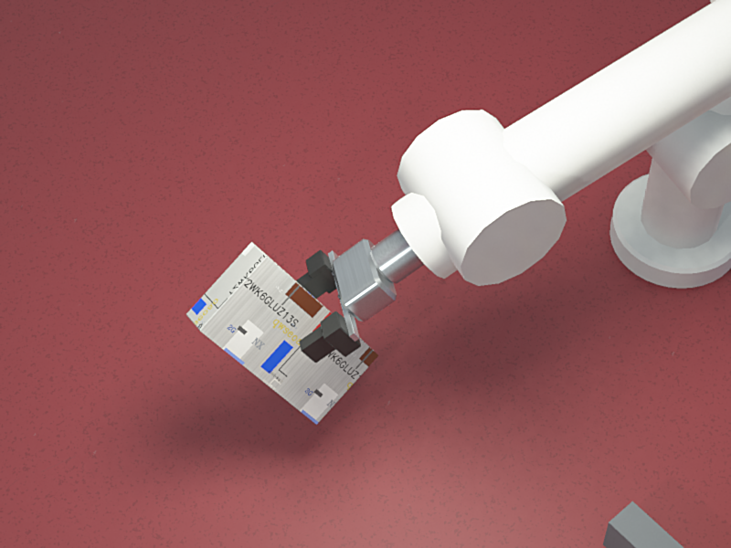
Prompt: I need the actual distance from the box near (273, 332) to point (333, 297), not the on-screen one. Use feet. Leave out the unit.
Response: 0.8

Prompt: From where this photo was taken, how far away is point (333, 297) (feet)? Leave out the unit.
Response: 5.1

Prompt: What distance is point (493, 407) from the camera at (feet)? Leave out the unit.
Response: 4.9

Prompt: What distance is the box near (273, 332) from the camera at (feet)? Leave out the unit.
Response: 4.4

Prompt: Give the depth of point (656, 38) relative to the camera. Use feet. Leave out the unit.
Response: 4.4

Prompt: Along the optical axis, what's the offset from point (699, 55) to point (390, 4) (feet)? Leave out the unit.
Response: 1.7

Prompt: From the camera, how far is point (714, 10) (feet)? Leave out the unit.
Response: 4.4

